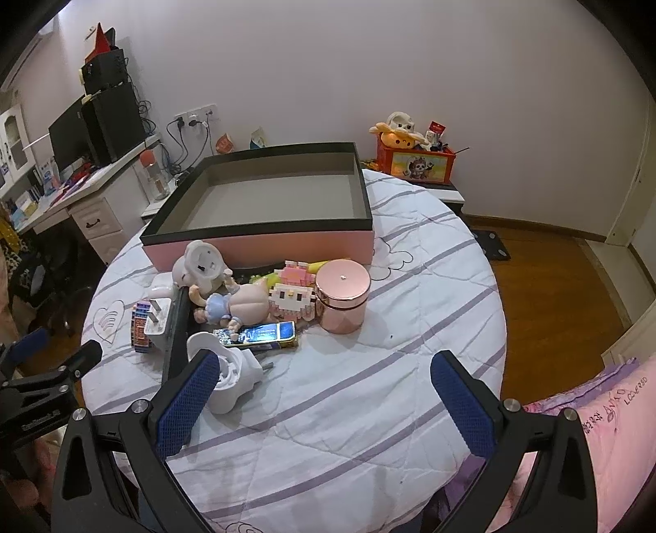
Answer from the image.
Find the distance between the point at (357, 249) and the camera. Around 26.3 centimeters.
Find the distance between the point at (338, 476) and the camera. Around 14.2 centimeters.
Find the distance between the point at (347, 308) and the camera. Around 19.7 centimeters.
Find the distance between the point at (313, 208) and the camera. Around 35.1 centimeters.
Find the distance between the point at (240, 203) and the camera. Around 37.5 centimeters.
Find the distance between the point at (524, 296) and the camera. Around 106.3 centimeters.
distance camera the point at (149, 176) Around 90.2 centimeters.
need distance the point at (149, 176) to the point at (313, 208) Around 104.0 centimeters.
